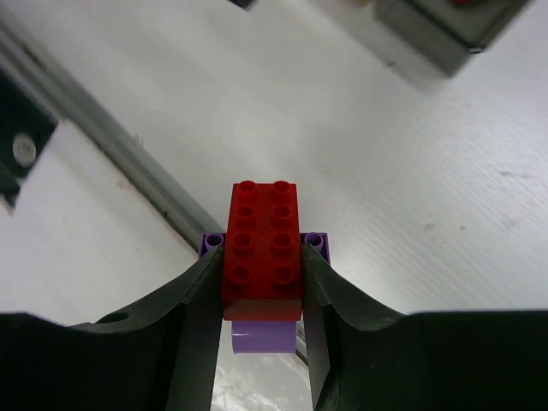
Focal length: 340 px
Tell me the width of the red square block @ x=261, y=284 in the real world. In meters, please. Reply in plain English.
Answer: Side to side, the width of the red square block @ x=261, y=284 is about 0.030 m.
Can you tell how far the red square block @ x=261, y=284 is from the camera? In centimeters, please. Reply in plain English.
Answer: From where the picture was taken, the red square block @ x=261, y=284 is about 12.7 cm away.
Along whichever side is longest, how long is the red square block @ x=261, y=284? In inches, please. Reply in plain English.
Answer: In the real world, the longest dimension of the red square block @ x=261, y=284 is about 2.4 in.
